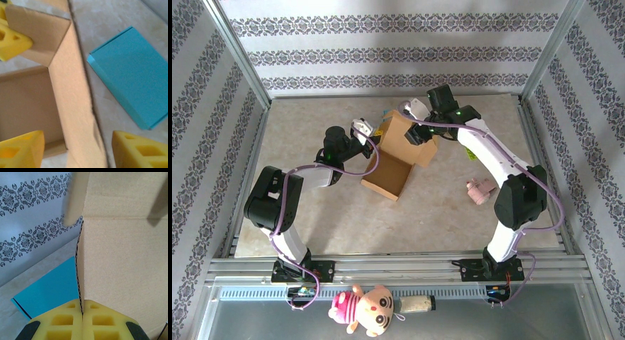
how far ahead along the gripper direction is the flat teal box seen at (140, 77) 7.7 in
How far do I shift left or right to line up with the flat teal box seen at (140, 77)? Right by 5.2 in
